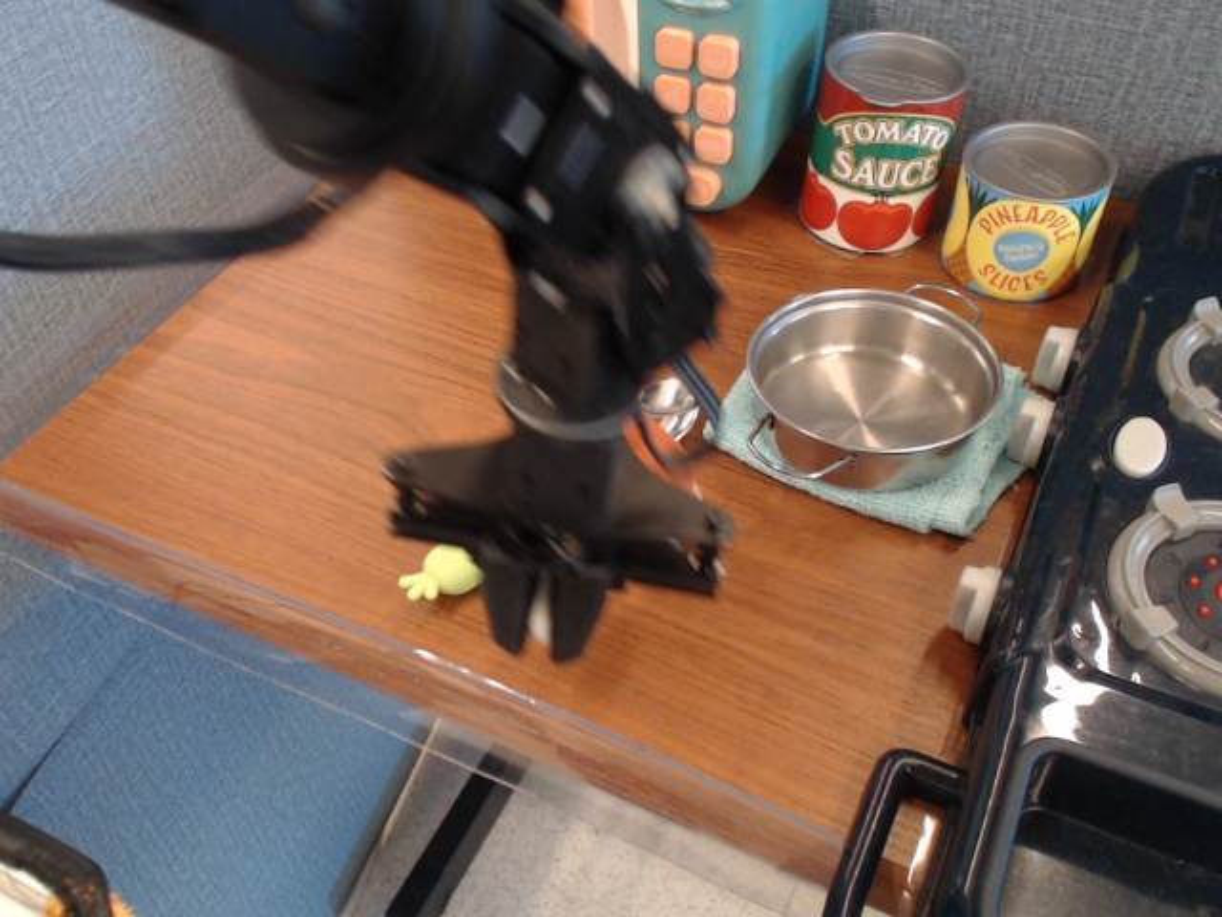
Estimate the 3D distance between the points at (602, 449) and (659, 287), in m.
0.048
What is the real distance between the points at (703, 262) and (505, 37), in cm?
10.9
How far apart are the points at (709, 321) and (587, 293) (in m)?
0.037
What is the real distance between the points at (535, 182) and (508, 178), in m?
0.006
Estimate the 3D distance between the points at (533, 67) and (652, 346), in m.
0.089
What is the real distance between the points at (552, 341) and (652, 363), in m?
0.025
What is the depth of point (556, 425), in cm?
29.0
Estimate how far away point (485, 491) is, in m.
0.333
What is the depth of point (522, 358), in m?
0.296
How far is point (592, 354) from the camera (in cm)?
27.7
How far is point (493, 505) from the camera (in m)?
0.330
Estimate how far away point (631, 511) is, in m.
0.334
